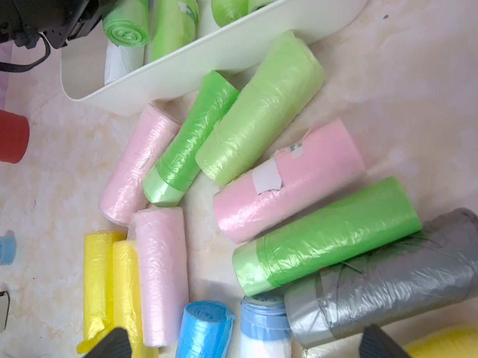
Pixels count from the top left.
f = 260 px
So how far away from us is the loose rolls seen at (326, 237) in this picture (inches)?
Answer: About 8.0 inches from the camera.
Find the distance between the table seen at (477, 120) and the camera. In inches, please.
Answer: It's about 7.8 inches away.
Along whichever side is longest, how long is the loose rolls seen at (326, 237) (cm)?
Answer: That's around 14.5 centimetres.
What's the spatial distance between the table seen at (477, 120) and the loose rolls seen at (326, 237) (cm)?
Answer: Straight line: 14.0 centimetres.
